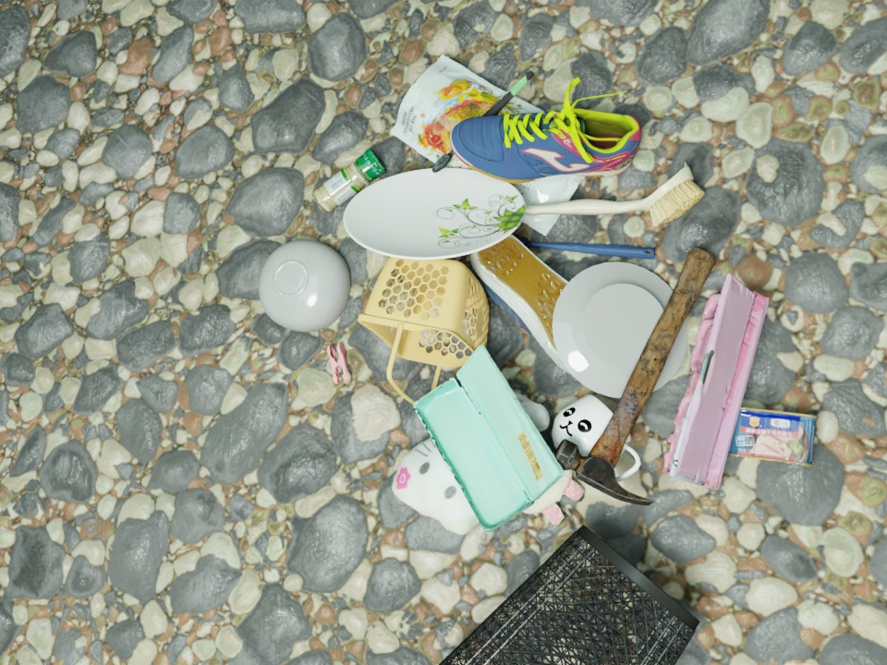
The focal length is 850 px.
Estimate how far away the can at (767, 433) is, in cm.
99.2
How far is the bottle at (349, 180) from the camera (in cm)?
121.4
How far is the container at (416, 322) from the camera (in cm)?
106.8
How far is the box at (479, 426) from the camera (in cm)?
100.9
